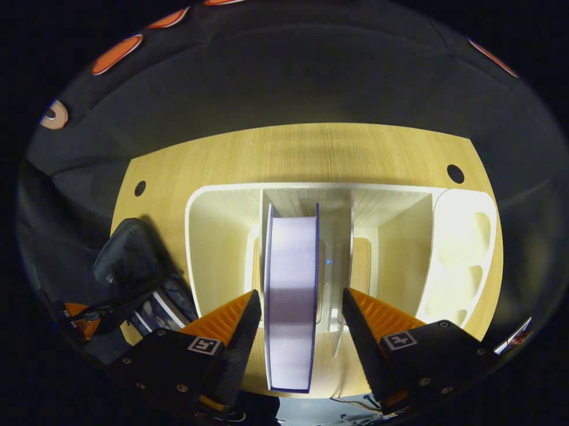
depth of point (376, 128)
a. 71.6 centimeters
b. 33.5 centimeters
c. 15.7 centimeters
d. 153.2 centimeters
b

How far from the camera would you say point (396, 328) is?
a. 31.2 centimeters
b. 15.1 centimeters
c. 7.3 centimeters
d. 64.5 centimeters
c

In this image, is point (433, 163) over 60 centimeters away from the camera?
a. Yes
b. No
b

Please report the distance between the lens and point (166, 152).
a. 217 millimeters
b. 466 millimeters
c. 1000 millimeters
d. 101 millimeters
b

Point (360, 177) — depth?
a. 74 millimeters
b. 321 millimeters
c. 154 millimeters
b

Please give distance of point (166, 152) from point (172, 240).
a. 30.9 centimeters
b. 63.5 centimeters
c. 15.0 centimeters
a

